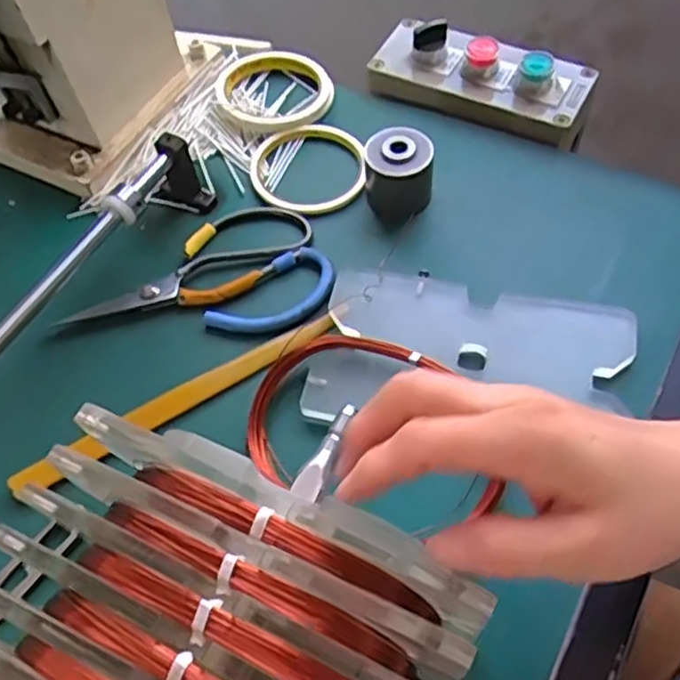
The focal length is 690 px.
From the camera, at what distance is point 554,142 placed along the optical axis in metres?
0.540

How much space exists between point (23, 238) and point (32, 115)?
0.301 feet

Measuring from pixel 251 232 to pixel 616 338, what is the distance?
0.259 meters

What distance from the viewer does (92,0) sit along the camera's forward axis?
48.3 centimetres

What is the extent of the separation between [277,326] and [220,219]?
110 millimetres

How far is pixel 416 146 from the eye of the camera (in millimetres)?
480

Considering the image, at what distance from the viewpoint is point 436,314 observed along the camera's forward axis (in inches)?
17.65

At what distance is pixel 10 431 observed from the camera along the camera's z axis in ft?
1.451

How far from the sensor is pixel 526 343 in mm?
430

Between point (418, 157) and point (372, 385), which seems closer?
point (372, 385)

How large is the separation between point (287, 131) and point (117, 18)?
0.460 feet

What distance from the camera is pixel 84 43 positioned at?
49.0 centimetres

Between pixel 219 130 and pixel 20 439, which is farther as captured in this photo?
pixel 219 130

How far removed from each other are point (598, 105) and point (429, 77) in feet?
2.068

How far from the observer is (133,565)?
272 mm

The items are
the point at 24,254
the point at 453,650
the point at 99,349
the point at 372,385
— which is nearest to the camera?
the point at 453,650

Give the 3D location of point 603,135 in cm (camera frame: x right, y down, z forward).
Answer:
(44.3, -34.3, 116.7)

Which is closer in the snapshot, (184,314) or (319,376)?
(319,376)

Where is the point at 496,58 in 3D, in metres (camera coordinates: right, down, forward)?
(0.121, -0.218, 0.543)

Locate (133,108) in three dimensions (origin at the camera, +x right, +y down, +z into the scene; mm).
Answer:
(-159, -178, 546)

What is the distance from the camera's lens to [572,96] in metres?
0.540

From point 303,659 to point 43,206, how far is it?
1.380 ft

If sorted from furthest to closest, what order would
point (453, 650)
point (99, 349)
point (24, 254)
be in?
1. point (24, 254)
2. point (99, 349)
3. point (453, 650)
